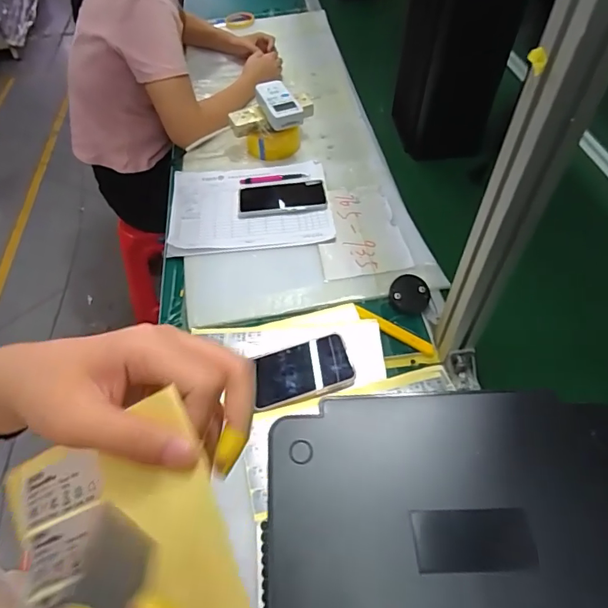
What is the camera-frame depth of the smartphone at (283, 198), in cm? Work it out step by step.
Edge pixels: (239, 199), (325, 193)
Actual span across the line of sight ≈ 16.2 cm
Apparent span = √((325 − 239)² + (199 − 193)²) = 86 px
Focal length ≈ 470 px
Depth = focal length × actual span ÷ apparent span = 470 × 16.2 ÷ 86 = 88.5 cm
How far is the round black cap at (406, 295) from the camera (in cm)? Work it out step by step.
Edge pixels: (387, 296), (430, 296)
Actual span across the line of sight ≈ 6.5 cm
Apparent span = 430 − 387 = 43 px
Depth = focal length × actual span ÷ apparent span = 470 × 6.5 ÷ 43 = 71.0 cm
